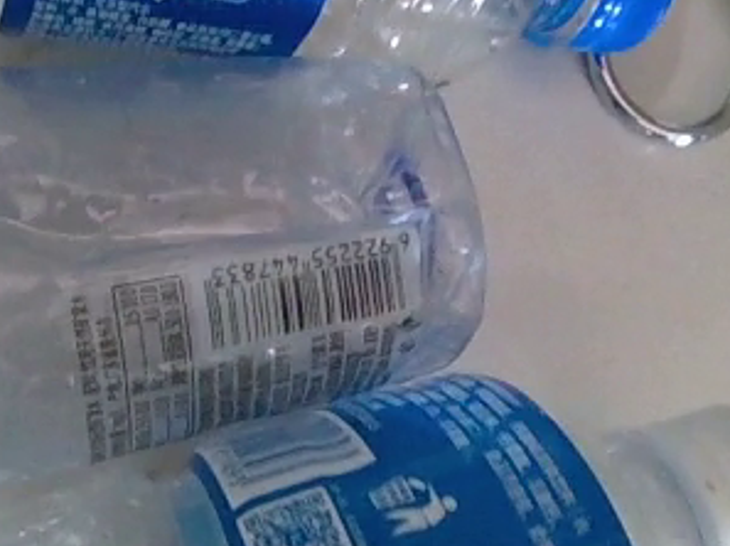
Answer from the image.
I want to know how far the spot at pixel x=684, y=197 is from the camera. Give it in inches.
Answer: 7.9
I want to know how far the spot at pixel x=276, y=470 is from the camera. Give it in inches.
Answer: 4.6
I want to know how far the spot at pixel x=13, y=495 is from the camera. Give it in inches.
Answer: 4.6
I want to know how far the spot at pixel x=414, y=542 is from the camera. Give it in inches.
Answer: 4.4
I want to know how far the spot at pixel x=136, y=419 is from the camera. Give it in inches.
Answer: 4.5
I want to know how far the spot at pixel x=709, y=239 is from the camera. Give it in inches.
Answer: 7.9
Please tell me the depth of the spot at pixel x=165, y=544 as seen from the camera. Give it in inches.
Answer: 4.4
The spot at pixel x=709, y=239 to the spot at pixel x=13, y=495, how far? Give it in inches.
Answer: 5.8
